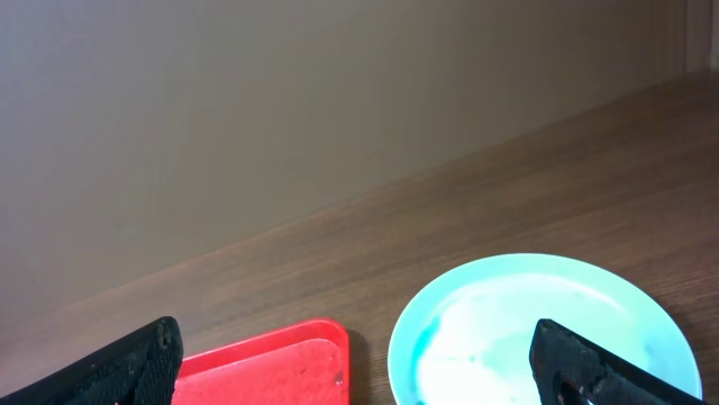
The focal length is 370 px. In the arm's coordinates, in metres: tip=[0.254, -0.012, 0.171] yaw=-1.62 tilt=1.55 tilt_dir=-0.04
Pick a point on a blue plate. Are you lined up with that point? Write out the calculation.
Blue plate: pixel (457, 360)
Spot straight below the gripper: below the picture
Gap right in the picture ≈ 0.014 m
Gap up in the picture ≈ 0.126 m
Picture right, in the arm's axes = (cos(yaw), sin(yaw)) = (cos(-1.62), sin(-1.62)) = (-0.049, -0.999)
Picture up, in the arm's axes = (-sin(yaw), cos(yaw)) = (0.999, -0.049)
Move = gap right * picture right + gap up * picture up = 0.014 * (-0.049, -0.999) + 0.126 * (0.999, -0.049) = (0.125, -0.020) m
Goal = tip + move = (0.254, -0.012) + (0.125, -0.020) = (0.379, -0.032) m
Distance to move = sqrt(0.125^2 + (-0.020)^2) = 0.127 m
Lined up (within 0.02 m)? 0.127 >= 0.02, so no
